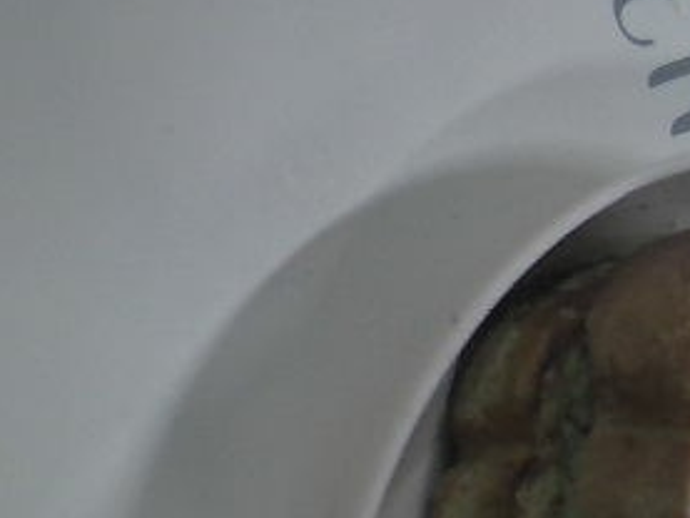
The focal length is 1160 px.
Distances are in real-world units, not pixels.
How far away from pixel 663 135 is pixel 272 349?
103 mm

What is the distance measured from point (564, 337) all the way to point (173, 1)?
3.23 inches

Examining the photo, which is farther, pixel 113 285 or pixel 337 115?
pixel 337 115

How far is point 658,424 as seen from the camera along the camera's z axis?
177mm

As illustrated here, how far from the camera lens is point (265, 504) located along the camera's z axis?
0.189 m

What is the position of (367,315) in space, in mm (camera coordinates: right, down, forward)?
(4, 10, 203)

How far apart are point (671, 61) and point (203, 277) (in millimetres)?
118

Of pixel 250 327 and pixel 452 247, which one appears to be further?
pixel 452 247

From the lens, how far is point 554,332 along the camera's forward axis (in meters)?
0.192

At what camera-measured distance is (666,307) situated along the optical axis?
7.08 inches

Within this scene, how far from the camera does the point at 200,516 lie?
182mm

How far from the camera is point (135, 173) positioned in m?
0.178

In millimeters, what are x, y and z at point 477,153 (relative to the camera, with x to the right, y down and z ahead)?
(24, -19, 219)

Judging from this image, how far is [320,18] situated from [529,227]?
0.191ft

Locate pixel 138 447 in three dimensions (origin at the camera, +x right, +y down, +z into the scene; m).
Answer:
(-0.032, 0.029, 0.176)

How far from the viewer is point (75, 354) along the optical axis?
0.560 feet

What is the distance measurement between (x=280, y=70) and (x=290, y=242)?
0.028 metres

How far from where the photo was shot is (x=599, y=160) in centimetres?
23.7

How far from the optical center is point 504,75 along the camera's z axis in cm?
22.4

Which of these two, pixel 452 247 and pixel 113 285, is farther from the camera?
pixel 452 247

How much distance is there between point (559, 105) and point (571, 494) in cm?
8.2
